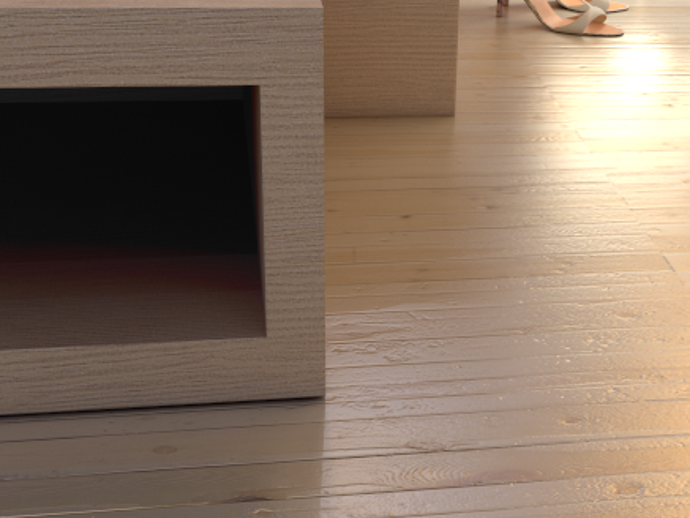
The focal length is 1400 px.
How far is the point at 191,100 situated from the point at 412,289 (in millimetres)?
416

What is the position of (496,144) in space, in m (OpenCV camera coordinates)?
(0.17, -0.13, 1.59)

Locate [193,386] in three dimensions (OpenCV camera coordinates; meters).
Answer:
(-0.11, 0.09, 1.07)

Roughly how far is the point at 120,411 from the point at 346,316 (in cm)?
23

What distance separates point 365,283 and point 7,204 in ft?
1.05

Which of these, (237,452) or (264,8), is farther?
(237,452)

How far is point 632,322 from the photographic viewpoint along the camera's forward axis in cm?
120

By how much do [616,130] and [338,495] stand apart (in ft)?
2.67

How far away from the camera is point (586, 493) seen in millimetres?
965

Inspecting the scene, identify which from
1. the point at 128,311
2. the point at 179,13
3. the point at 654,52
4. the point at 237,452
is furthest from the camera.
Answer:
the point at 654,52

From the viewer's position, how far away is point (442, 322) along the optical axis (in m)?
1.20

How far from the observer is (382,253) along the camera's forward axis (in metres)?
1.33

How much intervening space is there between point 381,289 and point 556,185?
0.32m

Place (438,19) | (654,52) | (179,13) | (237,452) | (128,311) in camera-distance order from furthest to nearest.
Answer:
1. (654,52)
2. (438,19)
3. (128,311)
4. (237,452)
5. (179,13)

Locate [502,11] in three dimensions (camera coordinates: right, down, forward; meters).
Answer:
(0.24, -0.37, 2.09)

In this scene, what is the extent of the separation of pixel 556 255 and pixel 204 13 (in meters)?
0.50

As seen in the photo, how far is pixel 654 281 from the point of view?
4.17 ft

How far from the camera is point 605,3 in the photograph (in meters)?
2.11

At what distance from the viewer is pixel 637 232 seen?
4.50 ft

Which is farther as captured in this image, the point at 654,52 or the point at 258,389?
the point at 654,52

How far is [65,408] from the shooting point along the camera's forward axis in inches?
41.9

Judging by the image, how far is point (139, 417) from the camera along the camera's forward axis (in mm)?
1063

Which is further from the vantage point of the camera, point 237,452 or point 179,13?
point 237,452
